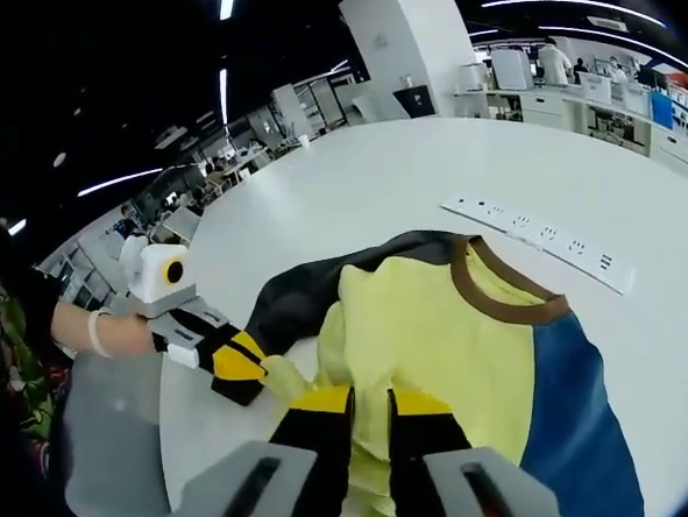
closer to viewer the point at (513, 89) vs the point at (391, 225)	the point at (391, 225)
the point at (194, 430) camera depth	21.1cm
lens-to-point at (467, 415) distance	13.5cm
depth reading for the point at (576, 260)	18.0cm
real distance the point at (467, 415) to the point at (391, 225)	28.6cm
